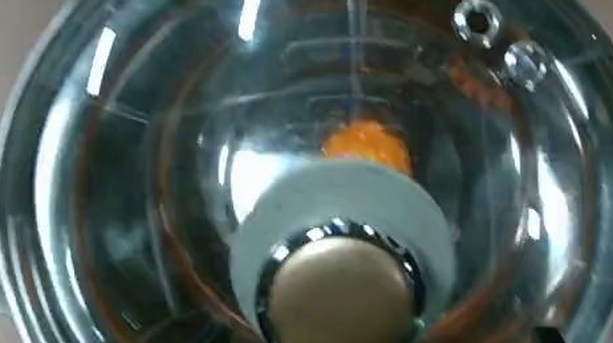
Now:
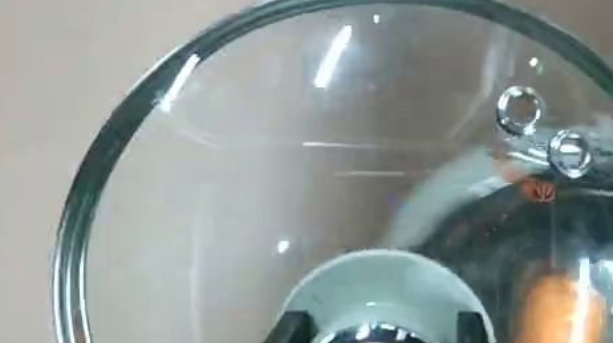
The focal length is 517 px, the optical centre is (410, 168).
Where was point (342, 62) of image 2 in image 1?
out of view
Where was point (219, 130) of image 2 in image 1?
out of view
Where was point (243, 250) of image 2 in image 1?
out of view
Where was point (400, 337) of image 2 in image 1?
moved
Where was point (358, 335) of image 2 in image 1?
moved
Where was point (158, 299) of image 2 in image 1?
out of view
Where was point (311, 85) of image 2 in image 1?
out of view
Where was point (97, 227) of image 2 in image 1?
out of view
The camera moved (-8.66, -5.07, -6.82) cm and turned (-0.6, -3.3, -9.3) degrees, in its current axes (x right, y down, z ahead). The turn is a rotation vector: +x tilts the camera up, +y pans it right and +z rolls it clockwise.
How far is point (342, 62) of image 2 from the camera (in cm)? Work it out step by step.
Match in image 1: out of view, so can't triangulate
Depth by eye ~ 19.5 cm
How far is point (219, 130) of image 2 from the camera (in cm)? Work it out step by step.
Match in image 1: out of view, so can't triangulate
Depth by eye ~ 20.0 cm
